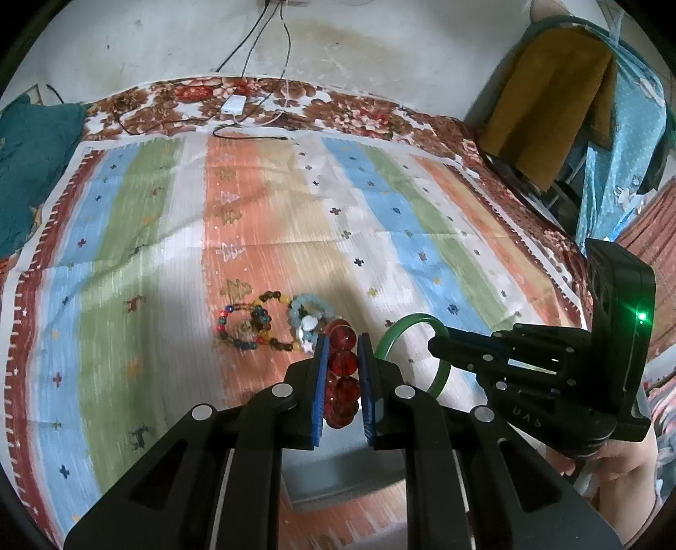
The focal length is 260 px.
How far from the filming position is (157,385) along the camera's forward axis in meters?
0.203

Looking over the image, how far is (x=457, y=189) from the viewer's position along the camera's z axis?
2.525 ft

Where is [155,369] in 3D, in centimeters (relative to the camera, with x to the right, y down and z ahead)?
(-19.9, 9.6, 21.2)

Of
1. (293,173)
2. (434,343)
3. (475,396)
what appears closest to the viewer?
(434,343)

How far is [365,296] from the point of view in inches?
14.53

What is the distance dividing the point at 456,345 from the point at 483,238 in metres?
0.555

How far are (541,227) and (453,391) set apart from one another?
0.923 metres

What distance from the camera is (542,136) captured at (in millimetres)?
763

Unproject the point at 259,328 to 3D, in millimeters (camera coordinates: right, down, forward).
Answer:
(-97, 57, 289)

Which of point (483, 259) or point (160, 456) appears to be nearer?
point (160, 456)

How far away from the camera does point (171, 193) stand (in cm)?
36.7

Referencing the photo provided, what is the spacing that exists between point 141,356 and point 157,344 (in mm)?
25

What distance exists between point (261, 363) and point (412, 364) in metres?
0.189

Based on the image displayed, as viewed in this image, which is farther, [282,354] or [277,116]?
[277,116]

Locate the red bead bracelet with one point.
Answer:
(343,372)

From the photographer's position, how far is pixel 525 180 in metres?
1.014

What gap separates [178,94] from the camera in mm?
558

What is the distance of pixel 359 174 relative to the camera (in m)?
0.588
